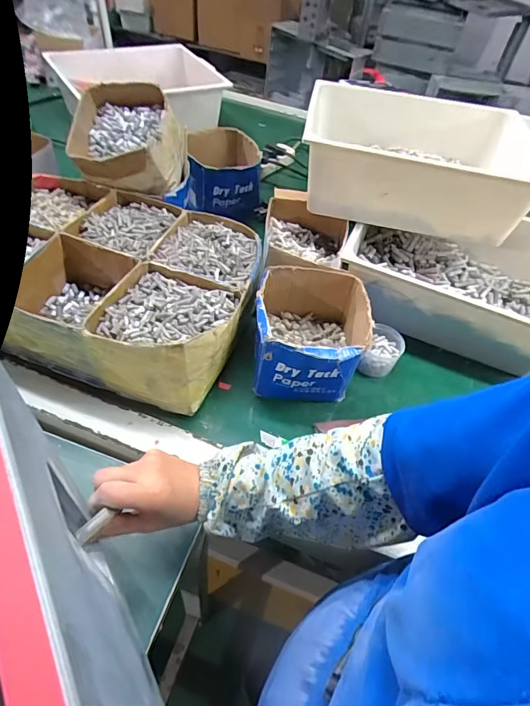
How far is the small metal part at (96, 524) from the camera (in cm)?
31.3
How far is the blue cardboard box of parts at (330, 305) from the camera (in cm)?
57.5
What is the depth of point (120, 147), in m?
0.600
